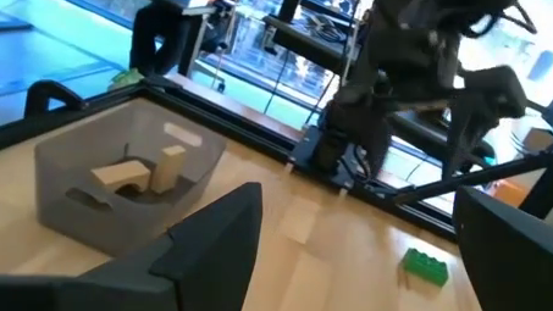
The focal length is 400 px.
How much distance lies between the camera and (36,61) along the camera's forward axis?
2.647 metres

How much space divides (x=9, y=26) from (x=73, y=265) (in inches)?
126.70

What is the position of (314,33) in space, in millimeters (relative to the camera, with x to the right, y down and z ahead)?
(117, -373, 1181)

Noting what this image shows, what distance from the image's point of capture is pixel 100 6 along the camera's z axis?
11.792 ft

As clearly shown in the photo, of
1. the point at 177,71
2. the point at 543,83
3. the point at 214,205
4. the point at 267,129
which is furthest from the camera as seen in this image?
the point at 543,83

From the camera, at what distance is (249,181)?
657 millimetres

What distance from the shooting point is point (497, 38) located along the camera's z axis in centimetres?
314.5

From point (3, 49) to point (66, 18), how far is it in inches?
38.24

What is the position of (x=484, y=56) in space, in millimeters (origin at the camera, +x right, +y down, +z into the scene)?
(1829, -870, 3241)

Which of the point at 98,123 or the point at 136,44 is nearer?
the point at 98,123

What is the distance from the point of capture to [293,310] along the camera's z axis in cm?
45.6

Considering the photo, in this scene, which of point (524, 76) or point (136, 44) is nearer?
point (136, 44)

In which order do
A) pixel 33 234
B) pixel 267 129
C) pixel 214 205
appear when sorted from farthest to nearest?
pixel 267 129
pixel 33 234
pixel 214 205

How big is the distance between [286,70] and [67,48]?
5.380ft

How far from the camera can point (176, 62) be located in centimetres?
250.3

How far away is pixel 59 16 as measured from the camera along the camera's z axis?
3.469 meters

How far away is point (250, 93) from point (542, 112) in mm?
2561

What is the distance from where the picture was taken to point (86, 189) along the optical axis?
404mm

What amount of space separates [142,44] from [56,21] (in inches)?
52.07

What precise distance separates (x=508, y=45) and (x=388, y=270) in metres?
3.342

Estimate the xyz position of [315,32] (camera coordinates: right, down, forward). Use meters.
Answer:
(0.123, -0.382, 1.197)

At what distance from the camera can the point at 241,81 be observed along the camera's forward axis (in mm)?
3489
